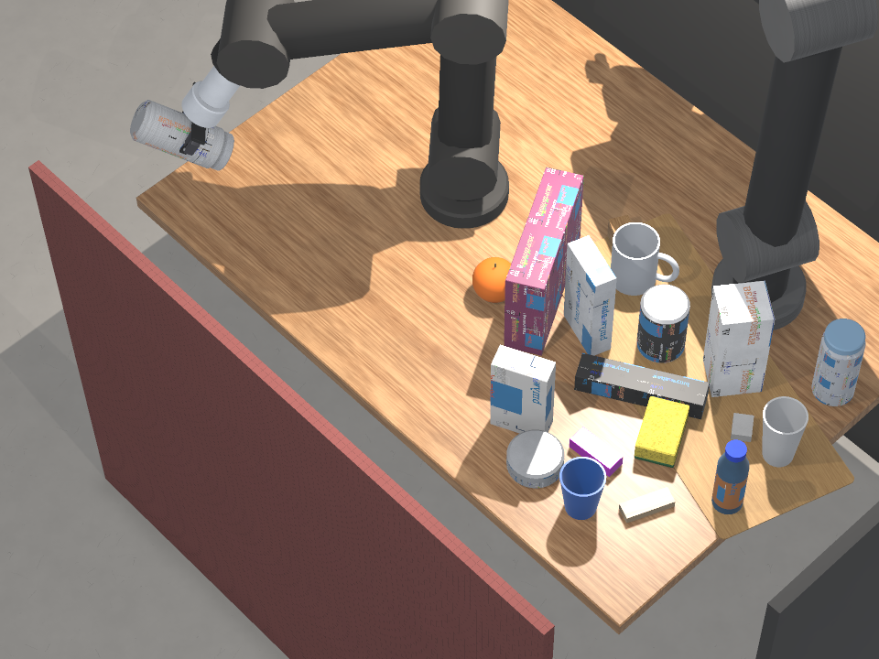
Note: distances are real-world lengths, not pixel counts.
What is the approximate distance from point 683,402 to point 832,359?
230mm

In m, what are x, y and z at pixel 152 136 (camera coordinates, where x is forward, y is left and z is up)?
(3.601, 0.446, 0.300)

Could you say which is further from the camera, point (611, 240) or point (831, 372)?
point (611, 240)

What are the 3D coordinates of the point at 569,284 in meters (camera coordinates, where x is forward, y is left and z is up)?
(3.502, -0.196, 0.069)

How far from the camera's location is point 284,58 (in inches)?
135.61

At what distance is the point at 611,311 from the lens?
3464mm

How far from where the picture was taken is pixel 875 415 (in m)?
4.14

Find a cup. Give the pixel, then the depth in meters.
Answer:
[581,486], 3.388 meters

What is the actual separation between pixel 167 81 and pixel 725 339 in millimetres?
1804

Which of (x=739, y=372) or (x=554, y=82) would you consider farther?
(x=554, y=82)

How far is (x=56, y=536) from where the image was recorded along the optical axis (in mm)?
4165

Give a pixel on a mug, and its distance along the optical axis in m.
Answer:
(638,259), 3.531 m

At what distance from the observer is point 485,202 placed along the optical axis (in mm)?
3675

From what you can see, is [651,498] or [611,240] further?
[611,240]

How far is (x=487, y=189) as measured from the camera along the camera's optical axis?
3619mm

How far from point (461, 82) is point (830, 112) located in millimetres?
646

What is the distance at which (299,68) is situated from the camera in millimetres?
4806

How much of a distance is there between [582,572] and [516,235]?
61.7 cm

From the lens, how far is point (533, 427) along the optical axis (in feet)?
11.28
